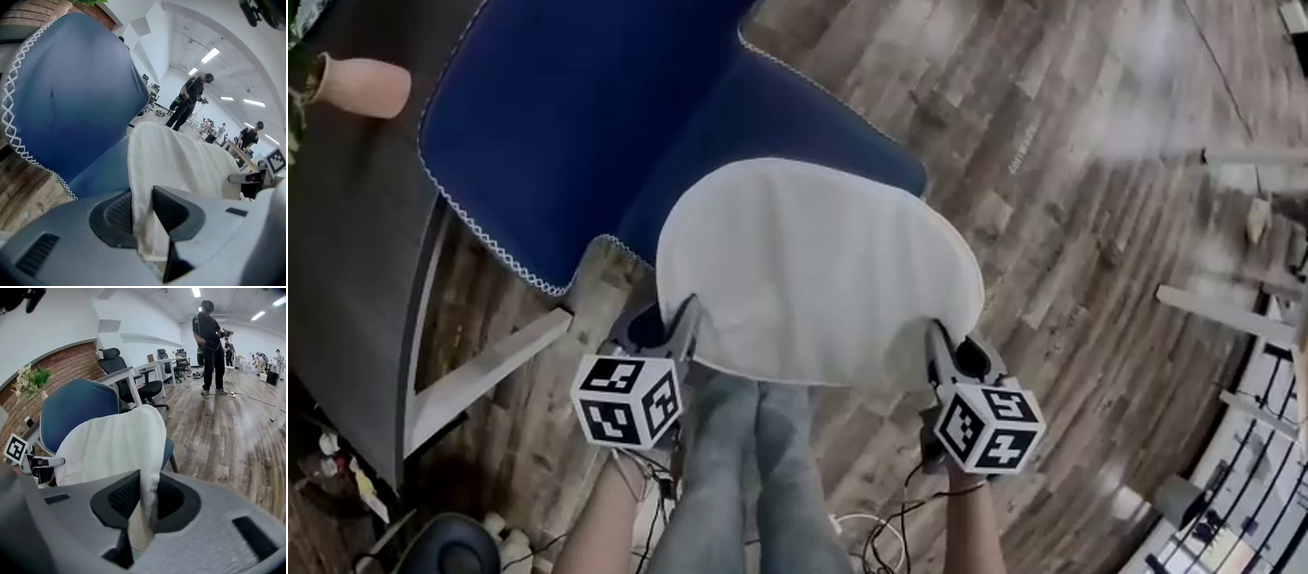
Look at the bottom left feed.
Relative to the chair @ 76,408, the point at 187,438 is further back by 45.8 cm.
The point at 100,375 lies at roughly 116.7 cm from the camera.
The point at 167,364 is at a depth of 214.3 cm.
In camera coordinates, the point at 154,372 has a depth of 204.1 cm.
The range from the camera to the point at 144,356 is 170.7 cm.
